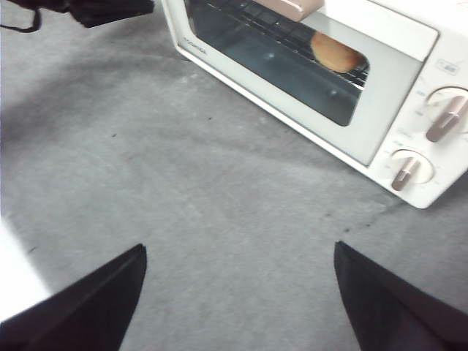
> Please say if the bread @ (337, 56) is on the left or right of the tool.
Right
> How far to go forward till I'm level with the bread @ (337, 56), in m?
0.218 m
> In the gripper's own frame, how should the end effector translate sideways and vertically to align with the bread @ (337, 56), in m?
Right: 0.089 m, then up: 0.063 m
